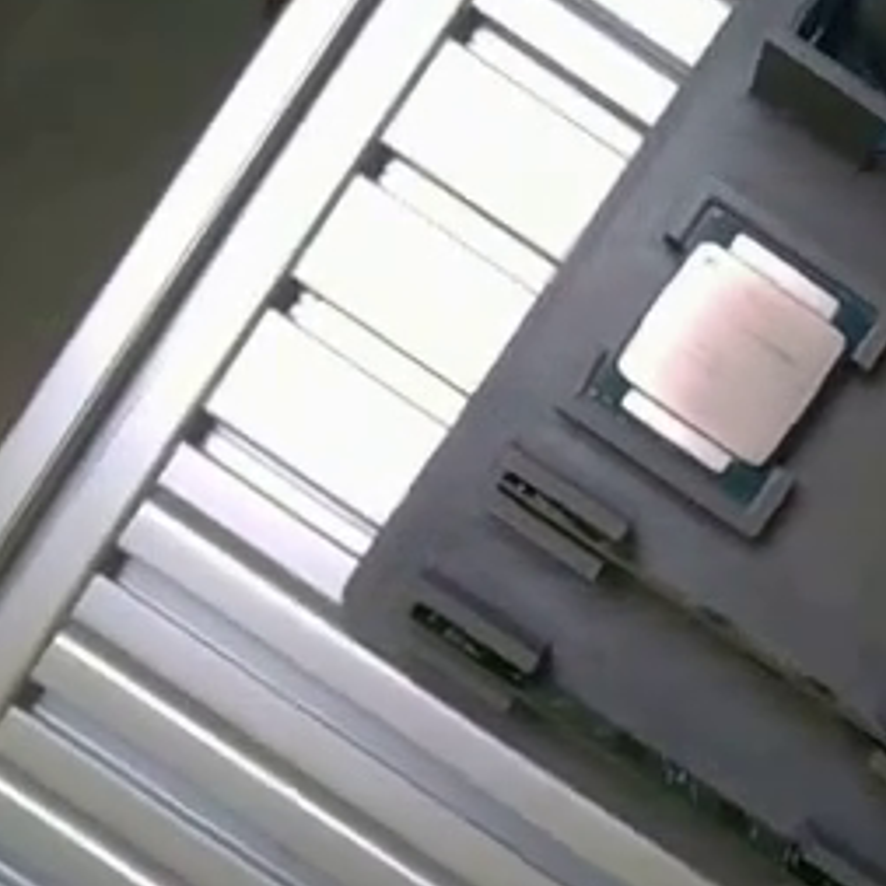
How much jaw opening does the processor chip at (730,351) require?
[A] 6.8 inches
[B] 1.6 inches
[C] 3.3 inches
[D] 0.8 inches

[B] 1.6 inches

